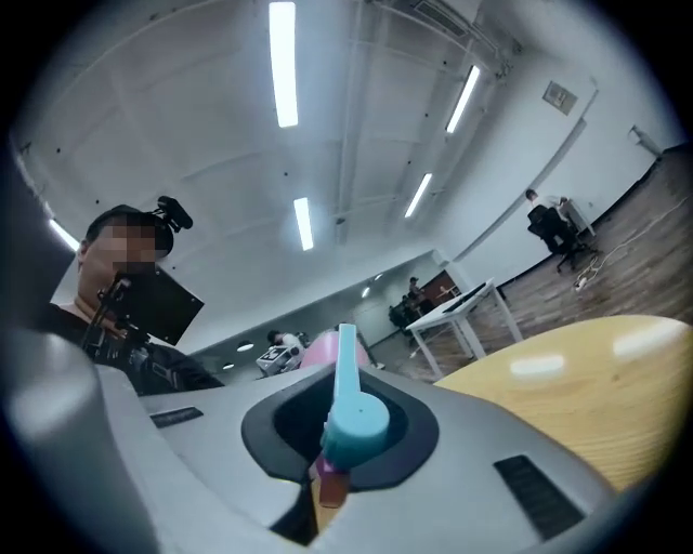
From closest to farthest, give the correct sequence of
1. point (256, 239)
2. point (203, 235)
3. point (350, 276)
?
point (203, 235), point (256, 239), point (350, 276)

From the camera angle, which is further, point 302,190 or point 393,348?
point 393,348

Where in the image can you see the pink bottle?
[319,353]

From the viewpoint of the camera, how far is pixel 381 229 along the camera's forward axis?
19.329 feet

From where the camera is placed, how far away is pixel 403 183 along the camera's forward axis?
168.86 inches

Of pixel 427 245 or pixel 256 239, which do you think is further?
pixel 427 245

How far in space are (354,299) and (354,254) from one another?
166.8cm

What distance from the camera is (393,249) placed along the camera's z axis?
240.25 inches

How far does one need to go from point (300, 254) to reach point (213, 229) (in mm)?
2498

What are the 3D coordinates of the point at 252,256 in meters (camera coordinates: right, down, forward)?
(-2.528, -0.555, 4.169)

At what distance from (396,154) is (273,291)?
5.14 meters

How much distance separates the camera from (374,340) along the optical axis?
216.93 inches

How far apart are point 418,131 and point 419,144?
0.39 metres

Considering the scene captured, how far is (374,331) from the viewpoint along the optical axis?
5.64 meters

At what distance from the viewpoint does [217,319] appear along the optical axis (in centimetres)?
402.6

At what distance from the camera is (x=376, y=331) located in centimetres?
564.7

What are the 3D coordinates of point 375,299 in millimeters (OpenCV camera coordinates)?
(1178, 848, 6132)

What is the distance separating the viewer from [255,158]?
233.8 cm
